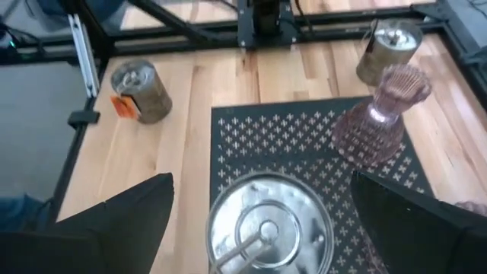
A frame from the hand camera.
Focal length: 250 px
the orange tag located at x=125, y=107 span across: 3.7 centimeters
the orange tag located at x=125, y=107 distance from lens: 41.3 centimeters
